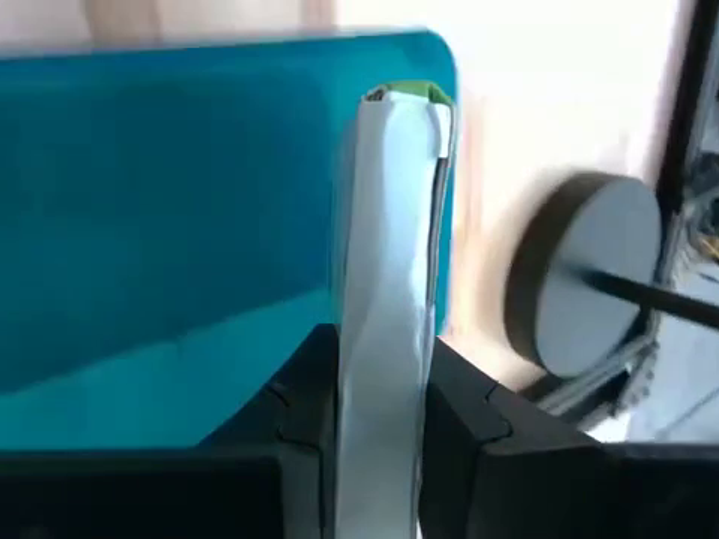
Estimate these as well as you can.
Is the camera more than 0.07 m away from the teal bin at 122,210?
yes
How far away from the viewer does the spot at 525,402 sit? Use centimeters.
approximately 7.3 cm
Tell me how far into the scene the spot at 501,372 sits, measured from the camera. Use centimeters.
approximately 35.0 cm
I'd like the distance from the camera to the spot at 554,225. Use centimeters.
approximately 31.2 cm
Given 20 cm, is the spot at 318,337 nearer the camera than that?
yes
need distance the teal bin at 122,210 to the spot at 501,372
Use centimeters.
approximately 27.6 cm
